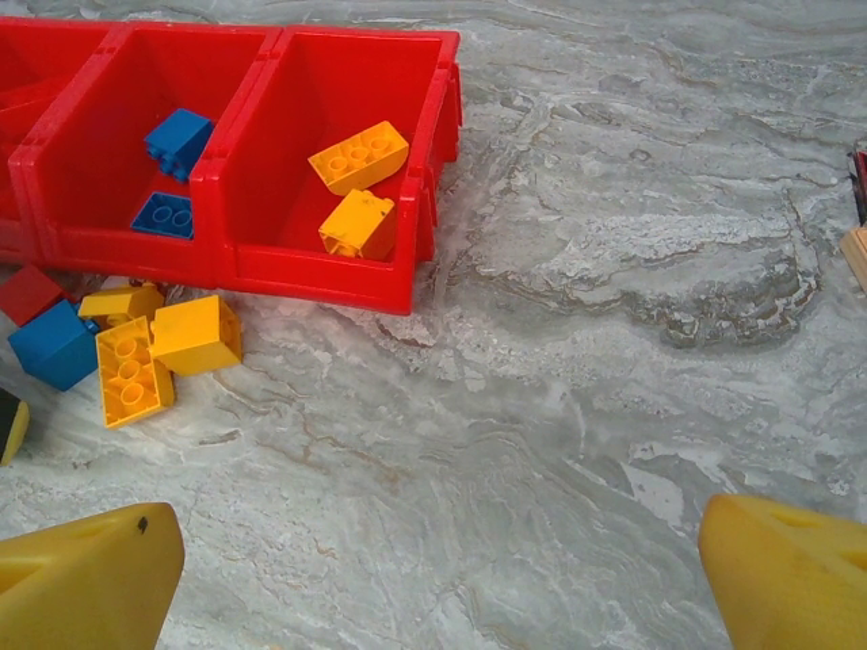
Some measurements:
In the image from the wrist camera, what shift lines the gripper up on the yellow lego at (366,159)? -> Left 4.7 cm; up 2.1 cm.
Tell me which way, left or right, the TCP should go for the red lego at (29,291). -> Left.
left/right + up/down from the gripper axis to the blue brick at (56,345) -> Left 22.0 cm; down 6.8 cm.
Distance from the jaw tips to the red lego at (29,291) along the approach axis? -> 23.5 cm.
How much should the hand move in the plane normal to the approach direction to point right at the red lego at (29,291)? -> Left 25.2 cm; down 4.8 cm.
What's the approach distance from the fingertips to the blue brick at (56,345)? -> 20.1 cm.
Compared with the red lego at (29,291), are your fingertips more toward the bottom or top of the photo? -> Bottom.
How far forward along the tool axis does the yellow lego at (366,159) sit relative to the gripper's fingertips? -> 30.5 cm.
